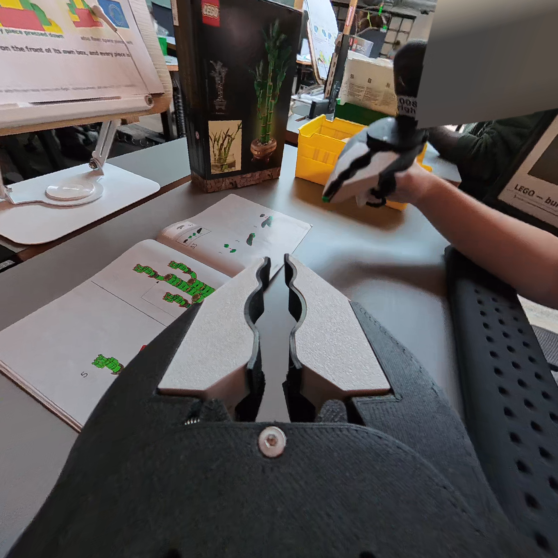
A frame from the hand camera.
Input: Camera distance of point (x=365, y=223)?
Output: 18.3 in.
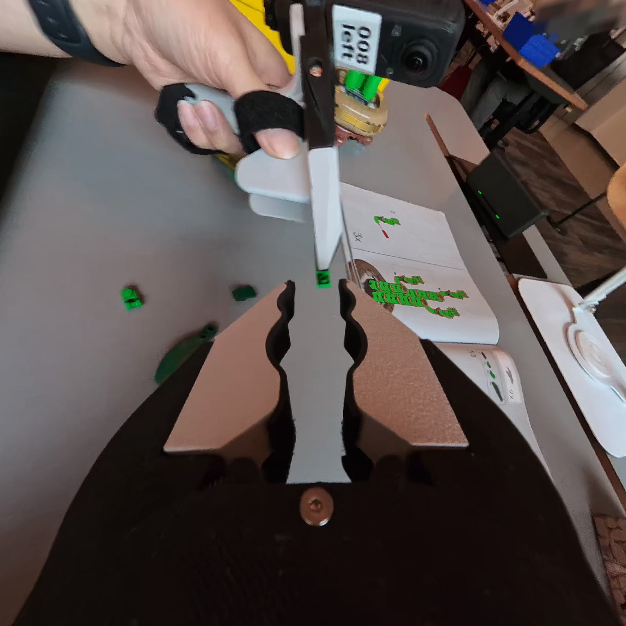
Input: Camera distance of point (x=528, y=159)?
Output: 126.0 in.
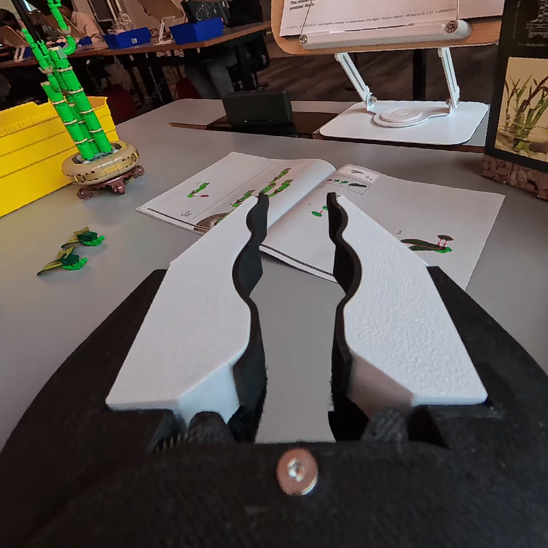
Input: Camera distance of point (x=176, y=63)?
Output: 94.2 in.
